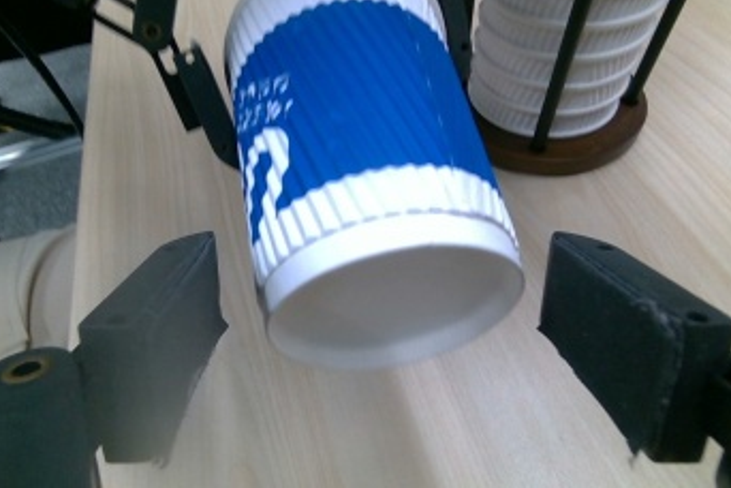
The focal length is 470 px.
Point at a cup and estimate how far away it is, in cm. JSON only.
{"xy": [390, 279], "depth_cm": 9.3}
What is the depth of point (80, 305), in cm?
22.5
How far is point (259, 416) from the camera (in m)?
0.187
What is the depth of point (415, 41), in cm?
11.1
